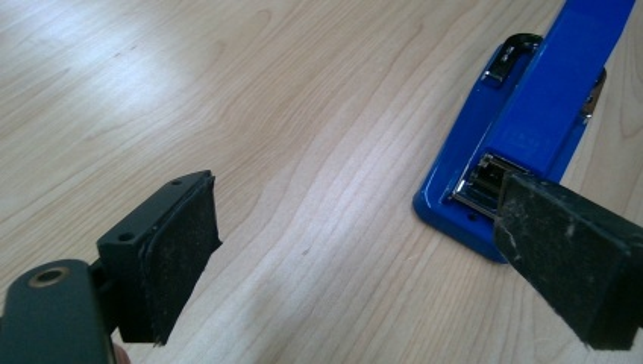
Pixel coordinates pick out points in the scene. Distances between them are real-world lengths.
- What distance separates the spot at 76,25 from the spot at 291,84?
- Approx. 0.157m.
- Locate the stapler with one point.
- 522,128
